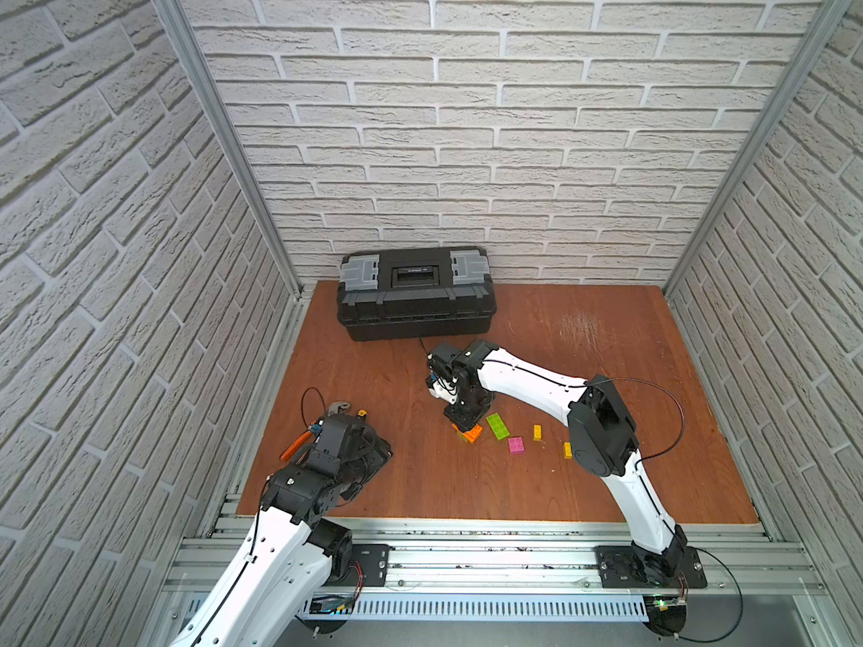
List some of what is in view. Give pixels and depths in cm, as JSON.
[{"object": "black plastic toolbox", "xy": [410, 295], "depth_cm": 97.9}]
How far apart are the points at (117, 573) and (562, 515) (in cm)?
79.0
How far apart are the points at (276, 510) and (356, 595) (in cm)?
33.7
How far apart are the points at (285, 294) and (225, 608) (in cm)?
93.5
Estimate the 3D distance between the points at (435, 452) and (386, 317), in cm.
35.6
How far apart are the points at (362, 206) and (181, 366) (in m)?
0.567
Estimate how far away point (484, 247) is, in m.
1.145
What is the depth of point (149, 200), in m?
0.675
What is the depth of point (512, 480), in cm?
86.7
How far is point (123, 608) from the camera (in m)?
0.645
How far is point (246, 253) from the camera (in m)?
0.989
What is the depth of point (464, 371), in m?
0.678
